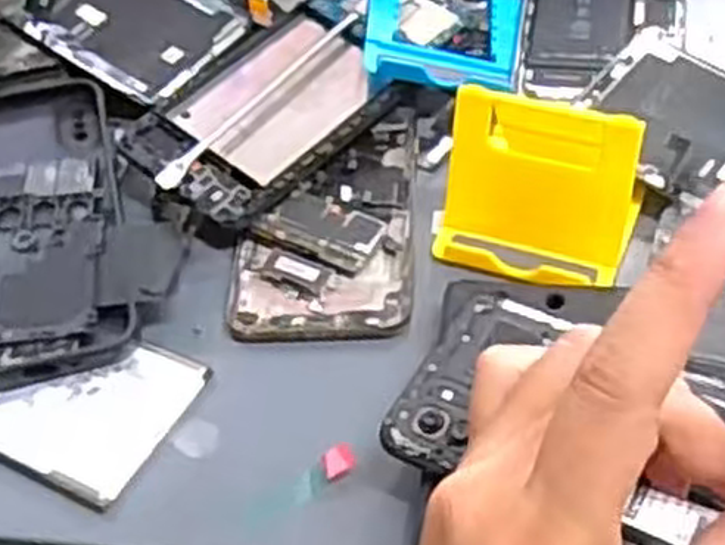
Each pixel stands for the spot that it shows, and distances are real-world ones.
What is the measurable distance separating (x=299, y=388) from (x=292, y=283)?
4.8 centimetres

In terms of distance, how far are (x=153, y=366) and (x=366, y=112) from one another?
5.64 inches

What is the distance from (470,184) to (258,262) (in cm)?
8.8

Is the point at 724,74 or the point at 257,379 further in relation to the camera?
the point at 724,74

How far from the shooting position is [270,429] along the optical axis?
0.380m

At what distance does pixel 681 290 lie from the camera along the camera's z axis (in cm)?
24.0

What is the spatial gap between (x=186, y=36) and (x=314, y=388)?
193mm

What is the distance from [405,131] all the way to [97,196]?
0.132 meters

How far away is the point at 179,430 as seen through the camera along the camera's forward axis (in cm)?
38.4

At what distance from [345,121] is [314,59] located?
44mm

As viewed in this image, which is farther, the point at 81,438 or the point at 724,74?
the point at 724,74

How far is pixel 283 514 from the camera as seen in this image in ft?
1.184

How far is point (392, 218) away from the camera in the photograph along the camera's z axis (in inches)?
17.13

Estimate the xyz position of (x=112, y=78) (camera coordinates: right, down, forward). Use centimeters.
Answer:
(-10.9, -8.5, 48.0)

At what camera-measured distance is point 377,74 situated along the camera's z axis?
463mm

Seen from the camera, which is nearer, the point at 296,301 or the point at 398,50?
the point at 296,301

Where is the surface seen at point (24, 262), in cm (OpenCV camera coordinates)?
(-12.8, -0.4, 41.8)

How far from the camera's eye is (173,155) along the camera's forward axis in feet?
1.487

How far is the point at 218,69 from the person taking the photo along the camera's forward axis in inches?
18.95

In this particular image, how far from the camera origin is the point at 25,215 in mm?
432

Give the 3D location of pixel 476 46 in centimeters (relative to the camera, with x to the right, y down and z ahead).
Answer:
(5.2, -10.4, 49.1)
